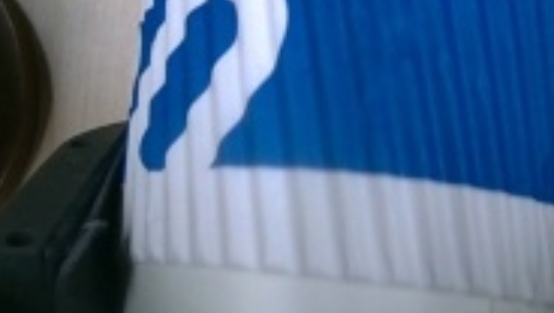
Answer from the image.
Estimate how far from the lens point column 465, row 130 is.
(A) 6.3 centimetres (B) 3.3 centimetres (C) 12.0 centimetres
A
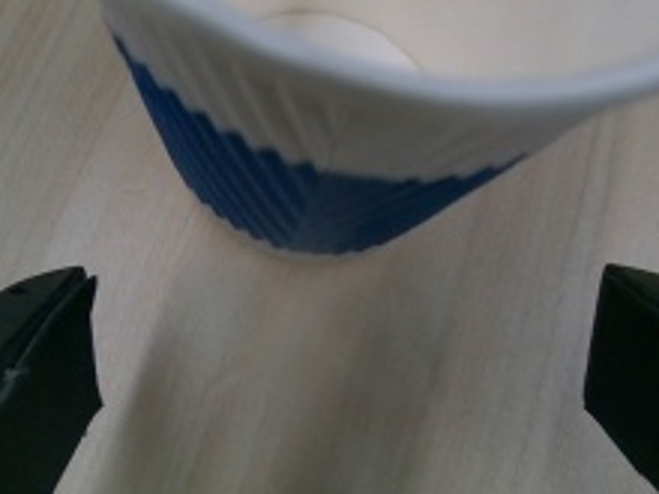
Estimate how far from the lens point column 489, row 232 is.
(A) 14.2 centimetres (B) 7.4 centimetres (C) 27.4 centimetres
A
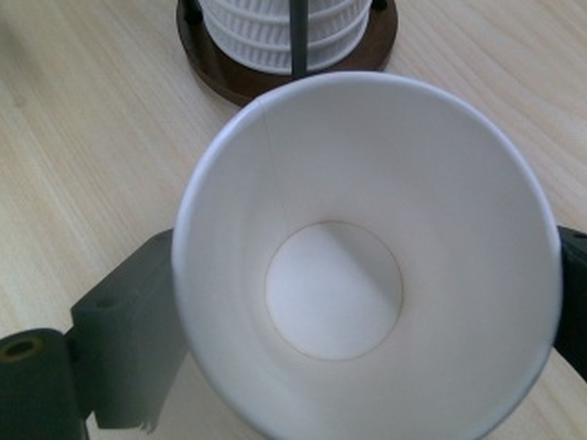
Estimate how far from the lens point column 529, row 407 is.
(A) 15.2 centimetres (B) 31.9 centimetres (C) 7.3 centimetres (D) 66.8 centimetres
A
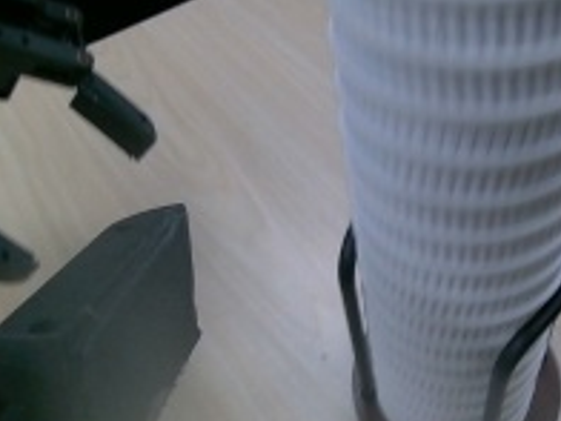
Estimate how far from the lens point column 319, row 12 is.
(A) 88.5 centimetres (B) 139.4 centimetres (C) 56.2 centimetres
C
